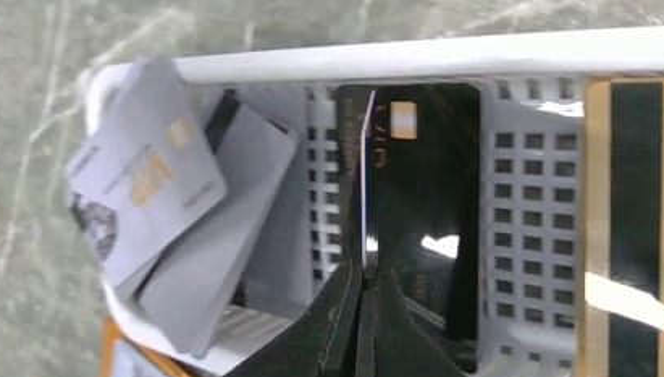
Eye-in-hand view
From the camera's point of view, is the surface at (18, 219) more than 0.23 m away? yes
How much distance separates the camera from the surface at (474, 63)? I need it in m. ~0.167 m
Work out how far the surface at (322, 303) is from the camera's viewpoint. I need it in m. ~0.117 m
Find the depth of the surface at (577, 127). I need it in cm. ~18.1 cm
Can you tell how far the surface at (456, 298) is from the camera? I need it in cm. ~20.7 cm
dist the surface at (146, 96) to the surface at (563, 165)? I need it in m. ~0.143 m
